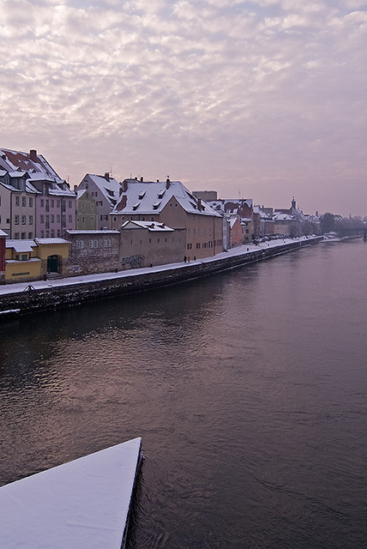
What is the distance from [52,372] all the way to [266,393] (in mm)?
8790

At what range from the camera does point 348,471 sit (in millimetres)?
12263

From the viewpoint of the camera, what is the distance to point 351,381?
735 inches

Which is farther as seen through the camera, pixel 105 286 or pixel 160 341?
pixel 105 286

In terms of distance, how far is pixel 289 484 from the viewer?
11534 mm

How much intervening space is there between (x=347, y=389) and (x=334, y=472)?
20.0 feet

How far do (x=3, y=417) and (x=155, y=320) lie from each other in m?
15.3

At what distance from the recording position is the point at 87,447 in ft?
41.9

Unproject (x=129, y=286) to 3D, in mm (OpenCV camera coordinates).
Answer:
(-4741, 930, 38146)

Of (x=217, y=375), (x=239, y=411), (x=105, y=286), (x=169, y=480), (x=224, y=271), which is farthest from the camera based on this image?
(x=224, y=271)

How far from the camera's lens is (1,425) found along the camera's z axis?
1405cm

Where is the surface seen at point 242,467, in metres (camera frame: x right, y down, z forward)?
(1.48, 4.90, 12.17)

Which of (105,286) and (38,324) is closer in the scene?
(38,324)

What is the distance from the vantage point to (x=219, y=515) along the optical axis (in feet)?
33.8

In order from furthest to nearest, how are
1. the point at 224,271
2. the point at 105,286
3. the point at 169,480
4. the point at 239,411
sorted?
1. the point at 224,271
2. the point at 105,286
3. the point at 239,411
4. the point at 169,480

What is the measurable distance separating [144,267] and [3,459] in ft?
112

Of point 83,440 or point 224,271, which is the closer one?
point 83,440

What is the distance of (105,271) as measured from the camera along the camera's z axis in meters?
40.8

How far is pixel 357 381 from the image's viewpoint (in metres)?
18.7

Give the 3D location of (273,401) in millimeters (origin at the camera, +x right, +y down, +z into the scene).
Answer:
(3134, 4396, 16381)

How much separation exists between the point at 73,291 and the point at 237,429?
69.1 ft

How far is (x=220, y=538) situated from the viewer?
964cm

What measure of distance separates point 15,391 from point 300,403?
409 inches
